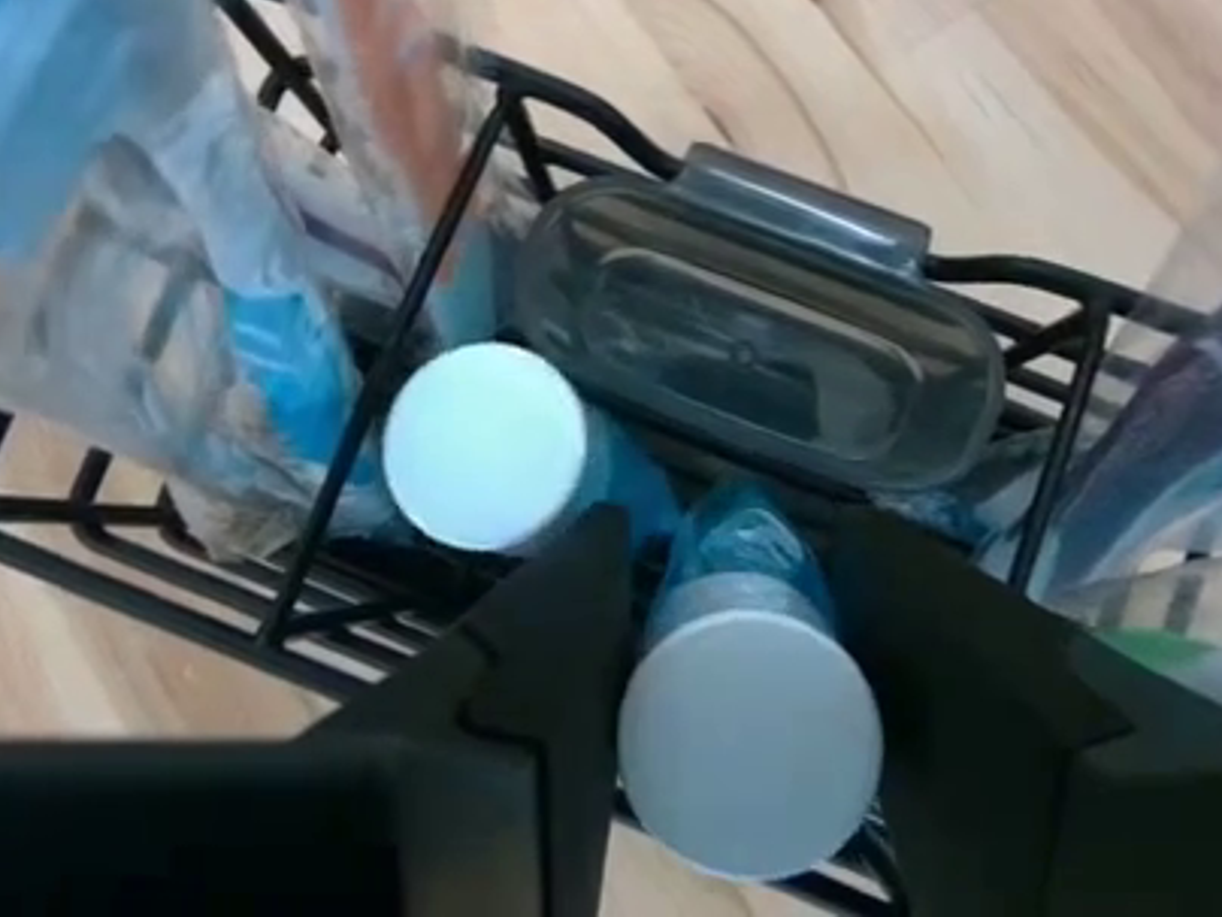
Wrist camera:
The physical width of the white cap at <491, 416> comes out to 2.0cm.
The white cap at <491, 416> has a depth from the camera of 9.8cm.
